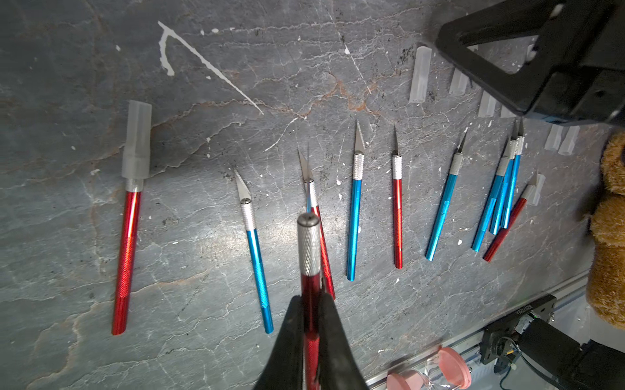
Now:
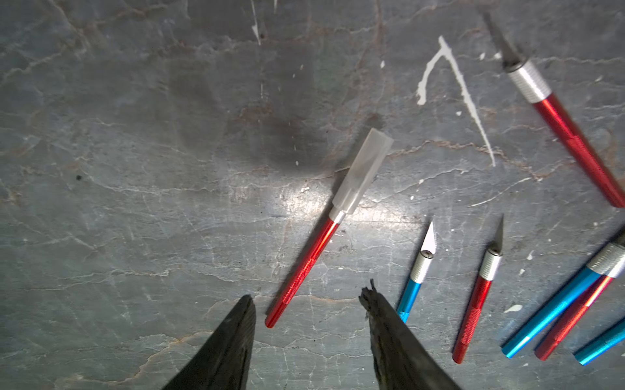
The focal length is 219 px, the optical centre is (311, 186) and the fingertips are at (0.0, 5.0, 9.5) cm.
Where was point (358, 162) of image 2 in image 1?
[129, 131]
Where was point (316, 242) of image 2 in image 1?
[125, 219]
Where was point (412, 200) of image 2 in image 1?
[209, 157]
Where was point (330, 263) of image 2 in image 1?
[161, 240]
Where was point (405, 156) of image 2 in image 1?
[181, 120]
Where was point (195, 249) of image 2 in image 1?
out of view
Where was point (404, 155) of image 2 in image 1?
[180, 120]
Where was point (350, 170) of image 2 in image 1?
[126, 141]
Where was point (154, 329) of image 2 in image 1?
out of view
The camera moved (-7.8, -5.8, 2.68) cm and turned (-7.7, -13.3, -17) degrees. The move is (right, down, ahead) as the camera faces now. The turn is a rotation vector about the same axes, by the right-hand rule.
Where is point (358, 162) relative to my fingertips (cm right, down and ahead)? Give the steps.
Same point in image 1: (129, 131)
Lens distortion: small
Without the rotation = (129, 131) rotated by (7.7, 13.3, 17) degrees = (219, 68)
Shift in x = 219 - 358 = -139 px
Pixels from centre = 219 - 311 = -92 px
Depth = (focal length * move right - pixels from centre * move ahead) / shift = (219 * (-7.8) - (-92) * 2.68) / (-139) = (-1708.2 - (-246.56)) / (-139) = -1461.64 / (-139) = 10.5 cm
Right of the camera = (x - centre x) * depth / focal length = (358 - 311) * 10.5 / 219 = 2.3 cm
Down from the camera = (y - centre y) * depth / focal length = (162 - 186) * 10.5 / 219 = -1.2 cm
From the fingertips = (right, down, depth) - fingertips = (2.3, -1.2, 10.5) - (0.0, 5.0, 9.5) = (2.3, -6.2, 1.0) cm
Between the fingers? no
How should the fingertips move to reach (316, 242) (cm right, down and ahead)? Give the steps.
Same point in image 1: (125, 219)
Lens distortion: small
Without the rotation = (125, 219) rotated by (7.7, 13.3, 17) degrees = (201, 146)
Shift in x = 201 - 316 = -115 px
Pixels from centre = 201 - 311 = -110 px
Depth = (focal length * move right - pixels from centre * move ahead) / shift = (219 * (-7.8) - (-110) * 2.68) / (-115) = (-1708.2 - (-294.8)) / (-115) = -1413.4 / (-115) = 12.3 cm
Right of the camera: about 0.2 cm
Down from the camera: about 2.9 cm
From the fingertips = (right, down, depth) - fingertips = (0.2, 2.9, 12.3) - (0.0, 5.0, 9.5) = (0.2, -2.1, 2.8) cm
Between the fingers? no
